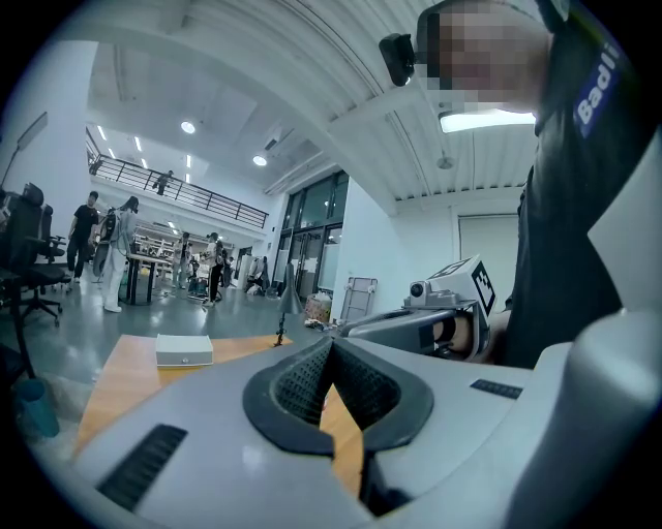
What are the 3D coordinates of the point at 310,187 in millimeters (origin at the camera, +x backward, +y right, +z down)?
(-5160, -724, -2669)

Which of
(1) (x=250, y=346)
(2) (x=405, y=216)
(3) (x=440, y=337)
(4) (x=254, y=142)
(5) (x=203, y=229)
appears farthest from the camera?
(5) (x=203, y=229)

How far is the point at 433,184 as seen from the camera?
82.83 inches

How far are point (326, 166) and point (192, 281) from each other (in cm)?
461.0

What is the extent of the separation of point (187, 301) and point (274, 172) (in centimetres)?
474.6

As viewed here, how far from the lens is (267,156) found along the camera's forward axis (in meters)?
4.20

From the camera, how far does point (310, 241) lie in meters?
4.65

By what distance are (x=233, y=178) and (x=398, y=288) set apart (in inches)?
240.46

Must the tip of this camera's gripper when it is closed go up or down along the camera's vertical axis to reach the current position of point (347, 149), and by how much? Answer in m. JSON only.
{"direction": "up", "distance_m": 1.436}

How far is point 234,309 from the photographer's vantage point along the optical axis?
110.81 inches

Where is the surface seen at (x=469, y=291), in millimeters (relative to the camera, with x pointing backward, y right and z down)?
(-130, 144, 30)

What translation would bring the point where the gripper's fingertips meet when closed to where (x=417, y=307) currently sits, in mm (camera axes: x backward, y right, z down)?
(-67, 99, 2)

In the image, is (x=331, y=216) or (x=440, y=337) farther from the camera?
(x=331, y=216)

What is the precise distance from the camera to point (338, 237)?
4.09 meters

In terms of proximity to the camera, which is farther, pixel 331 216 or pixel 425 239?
pixel 331 216

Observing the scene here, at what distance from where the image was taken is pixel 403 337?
114 mm

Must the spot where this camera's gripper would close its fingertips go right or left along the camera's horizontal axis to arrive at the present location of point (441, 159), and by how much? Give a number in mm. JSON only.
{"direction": "right", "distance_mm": 1130}

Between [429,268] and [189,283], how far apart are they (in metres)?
4.93

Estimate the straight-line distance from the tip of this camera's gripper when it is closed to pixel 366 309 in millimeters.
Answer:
2936

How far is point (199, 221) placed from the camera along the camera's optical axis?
3980 mm

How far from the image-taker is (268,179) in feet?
16.85

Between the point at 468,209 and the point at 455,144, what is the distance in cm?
118.9

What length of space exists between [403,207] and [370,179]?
104.9 centimetres

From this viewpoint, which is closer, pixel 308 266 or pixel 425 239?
pixel 425 239

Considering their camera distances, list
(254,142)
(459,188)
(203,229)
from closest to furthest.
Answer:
(459,188) < (254,142) < (203,229)

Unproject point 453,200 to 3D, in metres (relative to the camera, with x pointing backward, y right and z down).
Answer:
(-2.131, 2.056, -1.048)

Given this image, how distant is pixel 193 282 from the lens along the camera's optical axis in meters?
2.84
